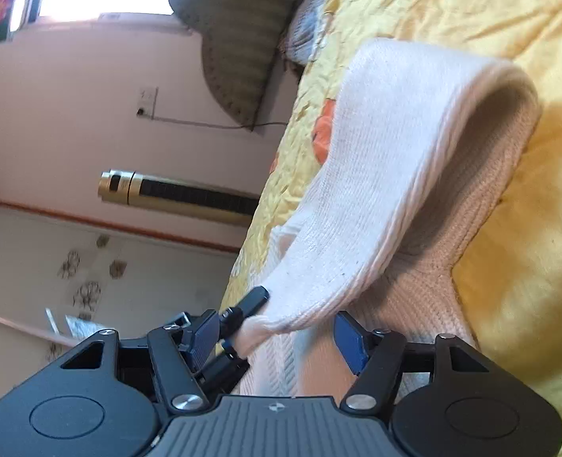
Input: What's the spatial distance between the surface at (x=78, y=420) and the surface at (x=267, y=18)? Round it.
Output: The vector from the surface at (x=78, y=420) to the surface at (x=267, y=18) has a length of 131 centimetres.
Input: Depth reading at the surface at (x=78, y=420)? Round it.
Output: The surface at (x=78, y=420) appears at a camera distance of 4 centimetres.
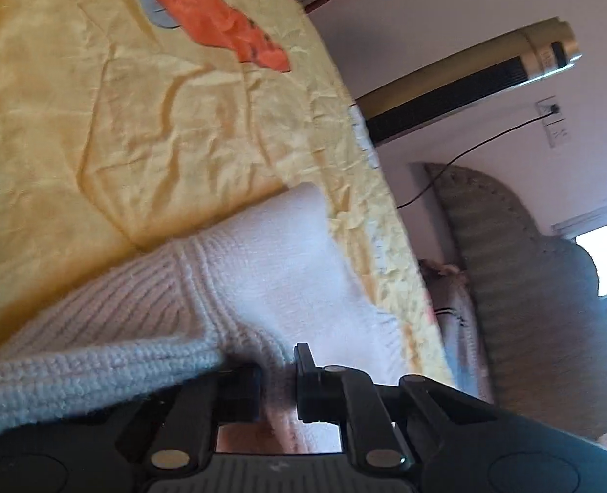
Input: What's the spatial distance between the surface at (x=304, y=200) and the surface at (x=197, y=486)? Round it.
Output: The vector from the surface at (x=304, y=200) to the surface at (x=197, y=486) has a length of 21 centimetres.
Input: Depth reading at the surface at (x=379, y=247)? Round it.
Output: The surface at (x=379, y=247) appears at a camera distance of 42 centimetres.
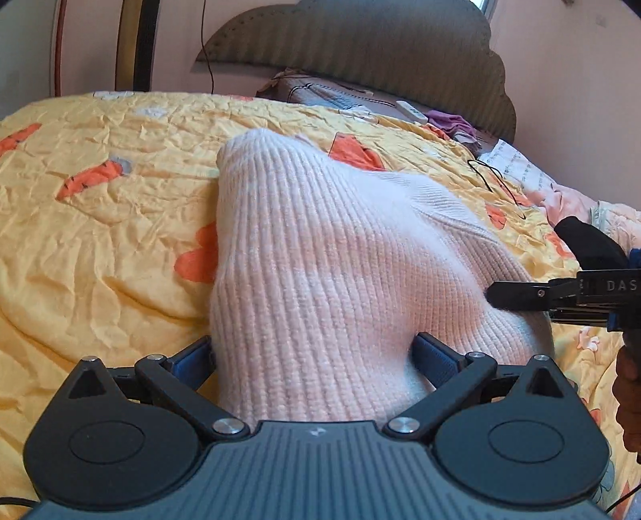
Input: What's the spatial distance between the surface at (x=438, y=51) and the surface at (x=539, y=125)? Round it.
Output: The vector from the surface at (x=438, y=51) to the surface at (x=539, y=125) has a length of 107 centimetres.
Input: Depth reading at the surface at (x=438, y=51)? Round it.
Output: The surface at (x=438, y=51) appears at a camera distance of 119 centimetres.
